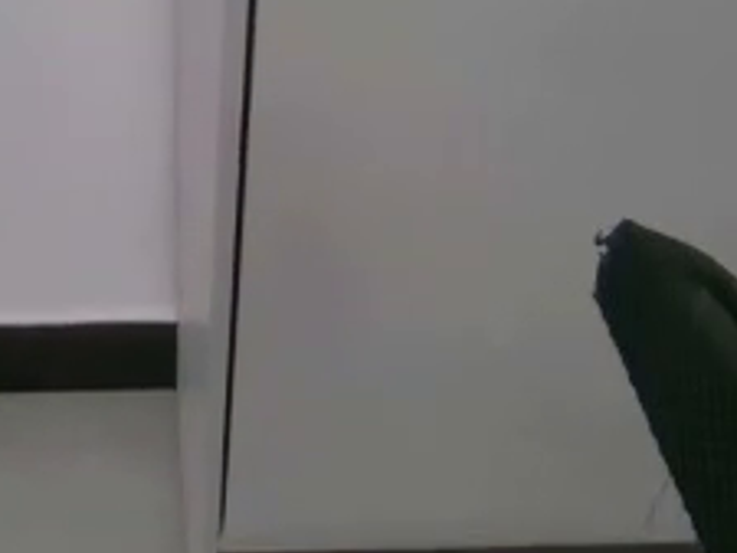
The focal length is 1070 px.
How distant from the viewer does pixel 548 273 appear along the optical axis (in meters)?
0.49

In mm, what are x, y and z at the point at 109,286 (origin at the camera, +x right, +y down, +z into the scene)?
(-187, 7, 752)

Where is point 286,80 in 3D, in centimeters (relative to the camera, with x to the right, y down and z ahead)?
(-3.1, -7.2, 39.7)

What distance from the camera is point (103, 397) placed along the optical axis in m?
0.79

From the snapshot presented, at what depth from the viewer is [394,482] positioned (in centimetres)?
56.1

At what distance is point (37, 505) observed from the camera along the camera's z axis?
0.71m

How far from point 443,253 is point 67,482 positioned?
388 mm

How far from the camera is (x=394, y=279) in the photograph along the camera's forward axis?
0.47m

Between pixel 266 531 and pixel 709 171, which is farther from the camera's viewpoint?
pixel 266 531

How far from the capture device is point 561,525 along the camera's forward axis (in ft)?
2.02

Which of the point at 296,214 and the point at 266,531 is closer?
the point at 296,214

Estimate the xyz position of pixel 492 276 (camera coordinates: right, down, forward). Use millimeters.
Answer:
(50, 0, 482)

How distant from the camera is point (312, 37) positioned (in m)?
0.39

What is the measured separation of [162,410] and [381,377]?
325mm

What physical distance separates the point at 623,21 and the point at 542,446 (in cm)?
23.2

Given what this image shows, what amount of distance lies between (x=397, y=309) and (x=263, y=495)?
13.3cm

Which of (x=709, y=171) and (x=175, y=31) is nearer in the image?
(x=709, y=171)

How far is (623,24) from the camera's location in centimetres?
41.8

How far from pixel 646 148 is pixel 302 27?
15.2 cm

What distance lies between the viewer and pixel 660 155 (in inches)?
18.11

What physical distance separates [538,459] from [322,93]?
0.830ft
